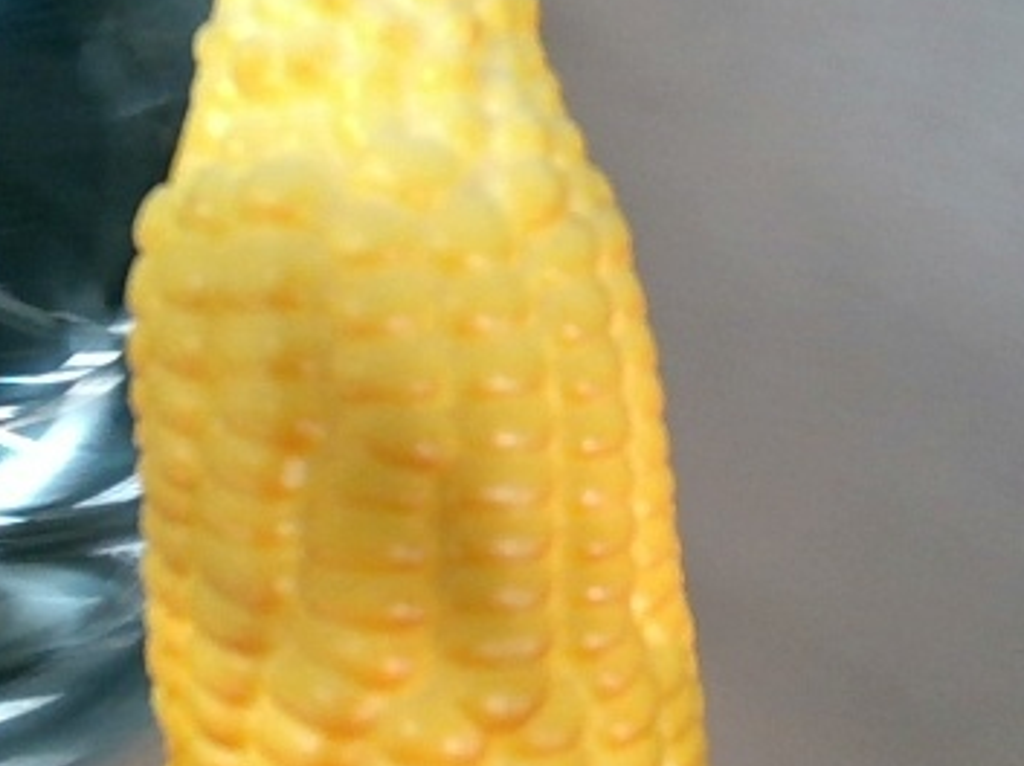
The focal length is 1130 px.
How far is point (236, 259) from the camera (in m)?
0.081
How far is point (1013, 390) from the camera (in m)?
0.327
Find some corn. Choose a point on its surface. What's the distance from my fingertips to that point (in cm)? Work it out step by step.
Where the fingertips would meet: at (496, 738), depth ≈ 16.4 cm
Corn: at (430, 703), depth ≈ 8.4 cm
Forward = object depth − fingertip depth = 8.4 − 16.4 = -8.0 cm
Right of the fingertips ≈ 0.0 cm
Down from the fingertips ≈ -3.2 cm
Distance = √(forward² + right² + down²) = √((-8.0)² + 0.0² + (-3.2)²) = 8.6 cm
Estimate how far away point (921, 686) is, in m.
0.358
